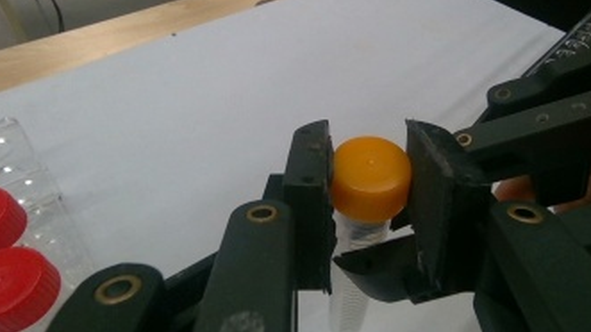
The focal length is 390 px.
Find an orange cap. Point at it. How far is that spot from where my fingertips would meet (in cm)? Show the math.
Where the fingertips would meet: pixel (360, 173), depth ≈ 11.4 cm
Orange cap: pixel (372, 161), depth ≈ 9.7 cm
Ahead = object depth - fingertip depth = 9.7 - 11.4 = -1.7 cm
Right of the fingertips ≈ 0.1 cm
Down from the fingertips ≈ -0.4 cm
Distance = √(ahead² + right² + down²) = √((-1.7)² + 0.1² + (-0.4)²) = 1.7 cm
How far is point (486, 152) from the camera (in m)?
0.118
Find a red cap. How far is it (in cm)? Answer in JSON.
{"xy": [9, 286], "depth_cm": 10.1}
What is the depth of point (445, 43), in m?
0.452
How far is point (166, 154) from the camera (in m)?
0.298
